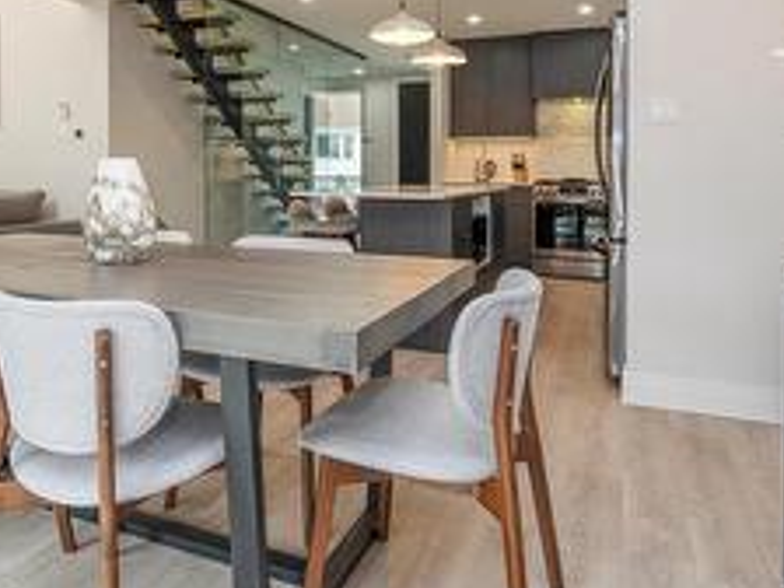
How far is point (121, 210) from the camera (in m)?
2.219
